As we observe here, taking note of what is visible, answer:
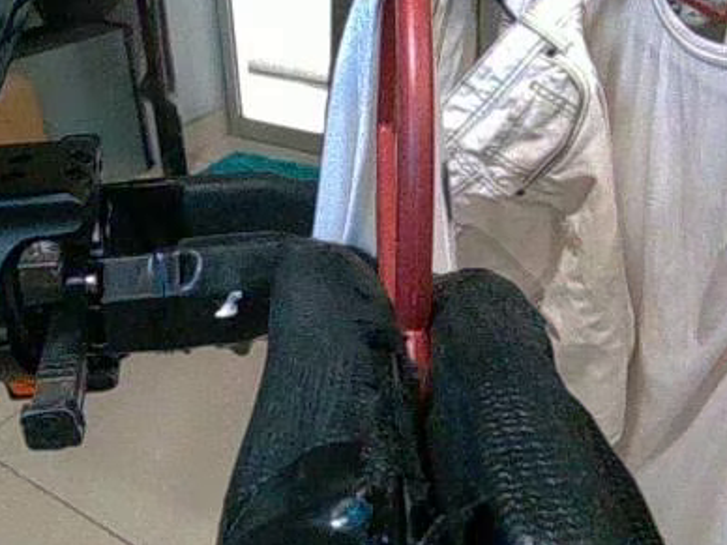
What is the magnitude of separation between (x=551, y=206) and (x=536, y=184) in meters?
0.029

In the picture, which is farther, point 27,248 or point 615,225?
point 615,225

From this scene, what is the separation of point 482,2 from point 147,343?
2.217 feet

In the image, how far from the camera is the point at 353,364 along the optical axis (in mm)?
73

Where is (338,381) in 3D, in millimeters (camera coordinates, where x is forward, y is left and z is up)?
(71, 2, -10)

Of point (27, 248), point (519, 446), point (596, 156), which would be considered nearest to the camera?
point (519, 446)

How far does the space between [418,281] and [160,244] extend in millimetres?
131

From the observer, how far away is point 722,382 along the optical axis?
0.681 metres

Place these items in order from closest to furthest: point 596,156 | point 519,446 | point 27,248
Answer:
point 519,446
point 27,248
point 596,156

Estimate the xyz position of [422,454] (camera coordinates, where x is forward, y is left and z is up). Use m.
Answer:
(0.068, -0.005, -0.016)

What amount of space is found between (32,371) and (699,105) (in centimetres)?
60.6

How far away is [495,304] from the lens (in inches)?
3.26

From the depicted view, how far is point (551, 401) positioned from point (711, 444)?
731 millimetres

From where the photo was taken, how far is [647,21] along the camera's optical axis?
67.5 cm

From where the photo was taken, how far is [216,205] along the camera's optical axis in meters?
0.199

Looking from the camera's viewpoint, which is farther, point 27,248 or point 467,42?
point 467,42

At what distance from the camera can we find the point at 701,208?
2.152 ft

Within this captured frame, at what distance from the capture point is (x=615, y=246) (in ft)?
2.115

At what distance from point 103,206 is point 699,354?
24.64 inches

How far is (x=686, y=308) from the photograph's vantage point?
2.267 feet

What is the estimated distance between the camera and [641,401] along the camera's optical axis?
2.493 feet

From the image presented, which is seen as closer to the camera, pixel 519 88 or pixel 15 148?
pixel 15 148

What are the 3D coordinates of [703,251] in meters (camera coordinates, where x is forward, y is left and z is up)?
(0.656, -0.294, 0.018)
